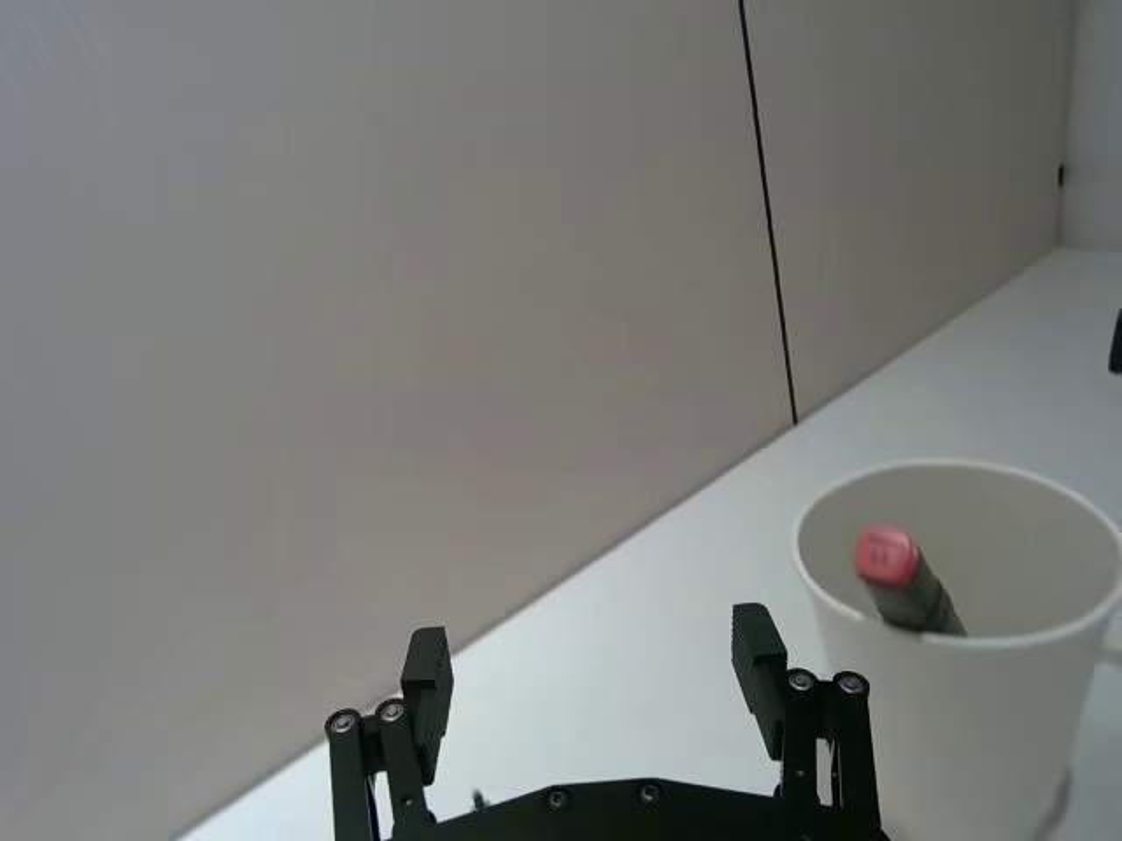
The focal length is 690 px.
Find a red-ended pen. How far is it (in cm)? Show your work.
Pixel: (908, 594)
Edge pixels: (878, 603), (933, 573)
Apparent span = sqrt((933 - 878)^2 + (603 - 573)^2) = 63 px
True span: about 1.4 cm
Depth = focal length * true span / apparent span = 690 * 1.4 / 63 = 15.3 cm
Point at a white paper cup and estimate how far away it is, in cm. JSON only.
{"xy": [975, 713], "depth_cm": 18.1}
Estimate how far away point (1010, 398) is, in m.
0.49
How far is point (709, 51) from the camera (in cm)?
38.2
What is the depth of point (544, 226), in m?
0.35
